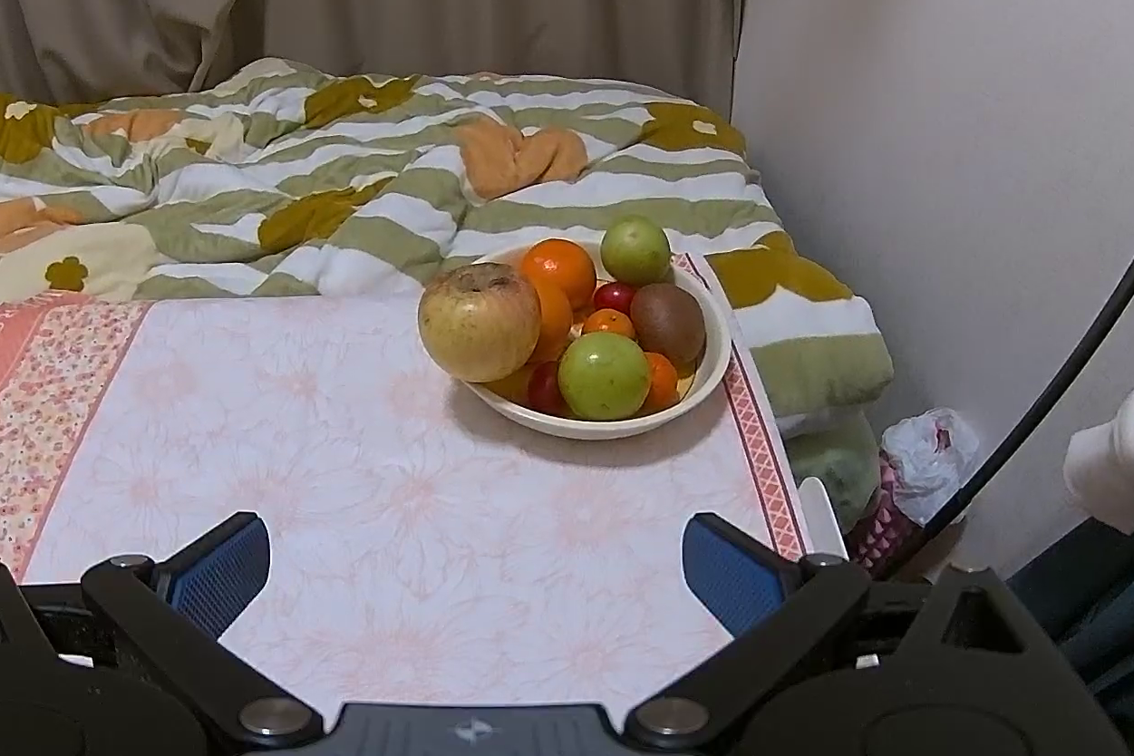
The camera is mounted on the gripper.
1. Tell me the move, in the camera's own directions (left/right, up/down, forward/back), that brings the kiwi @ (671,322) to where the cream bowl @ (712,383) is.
Right: 15 millimeters, down: 40 millimeters, back: 38 millimeters.
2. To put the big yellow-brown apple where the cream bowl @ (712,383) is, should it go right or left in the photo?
Right.
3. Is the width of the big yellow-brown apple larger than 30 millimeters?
Yes.
